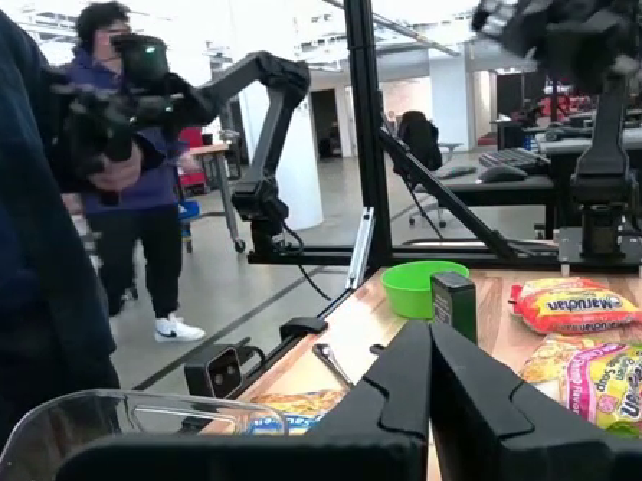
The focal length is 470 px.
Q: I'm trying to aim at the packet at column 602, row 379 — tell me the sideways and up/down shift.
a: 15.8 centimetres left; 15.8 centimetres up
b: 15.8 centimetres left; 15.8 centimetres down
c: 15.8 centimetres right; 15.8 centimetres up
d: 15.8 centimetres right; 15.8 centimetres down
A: d
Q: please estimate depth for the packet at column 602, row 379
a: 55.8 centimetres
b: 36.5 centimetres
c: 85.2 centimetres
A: b
